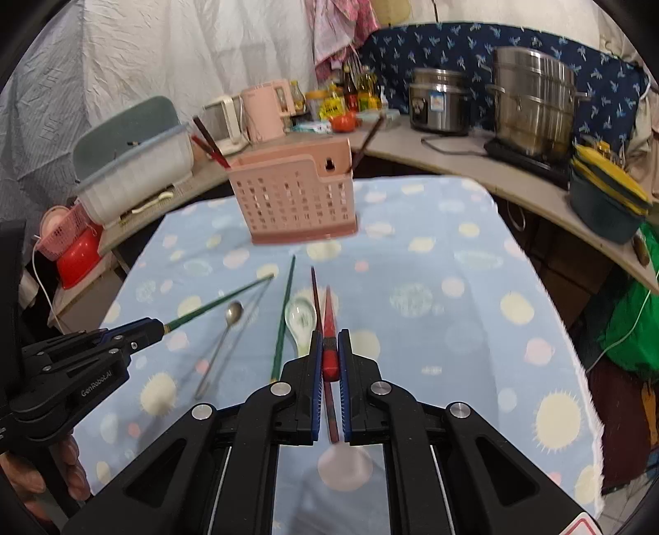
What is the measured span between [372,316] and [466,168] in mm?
492

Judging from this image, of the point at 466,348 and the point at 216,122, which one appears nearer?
the point at 466,348

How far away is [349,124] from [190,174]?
0.597m

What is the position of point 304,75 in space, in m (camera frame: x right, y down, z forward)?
(-0.126, -0.965, 0.935)

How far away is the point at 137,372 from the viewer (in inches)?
10.55

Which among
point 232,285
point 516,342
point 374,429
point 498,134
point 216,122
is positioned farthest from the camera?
point 216,122

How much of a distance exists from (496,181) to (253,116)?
32.41 inches

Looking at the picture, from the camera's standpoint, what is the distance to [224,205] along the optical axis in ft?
1.806

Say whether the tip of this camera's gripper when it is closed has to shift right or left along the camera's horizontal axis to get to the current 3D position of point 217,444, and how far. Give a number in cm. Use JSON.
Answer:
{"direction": "left", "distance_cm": 3.6}

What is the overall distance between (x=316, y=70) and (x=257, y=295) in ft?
3.990

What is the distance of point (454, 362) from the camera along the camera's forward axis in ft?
0.745

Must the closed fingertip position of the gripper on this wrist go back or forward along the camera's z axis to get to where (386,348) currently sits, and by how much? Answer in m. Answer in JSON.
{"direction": "forward", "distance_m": 0.129}

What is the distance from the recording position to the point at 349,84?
3.110 ft

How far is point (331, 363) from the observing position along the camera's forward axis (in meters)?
0.109

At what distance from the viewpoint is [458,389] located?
0.675 ft

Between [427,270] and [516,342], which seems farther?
[427,270]

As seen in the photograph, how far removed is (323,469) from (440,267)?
27.7cm

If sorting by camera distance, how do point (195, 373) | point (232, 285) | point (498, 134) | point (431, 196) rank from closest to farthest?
point (195, 373) < point (232, 285) < point (431, 196) < point (498, 134)

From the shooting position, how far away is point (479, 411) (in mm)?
183

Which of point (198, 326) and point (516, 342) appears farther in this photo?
point (198, 326)

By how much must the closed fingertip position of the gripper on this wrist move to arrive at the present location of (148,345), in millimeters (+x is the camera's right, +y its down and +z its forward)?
(-140, 15, 24)

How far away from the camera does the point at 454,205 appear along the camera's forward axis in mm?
409

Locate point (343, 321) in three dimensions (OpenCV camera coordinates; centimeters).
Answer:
(1.4, 5.1, 29.4)

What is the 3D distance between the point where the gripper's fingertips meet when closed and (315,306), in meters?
0.186

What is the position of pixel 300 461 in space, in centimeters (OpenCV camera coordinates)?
(-2.8, 16.5, 18.5)

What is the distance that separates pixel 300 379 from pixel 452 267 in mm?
292

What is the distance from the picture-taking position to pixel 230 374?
0.860ft
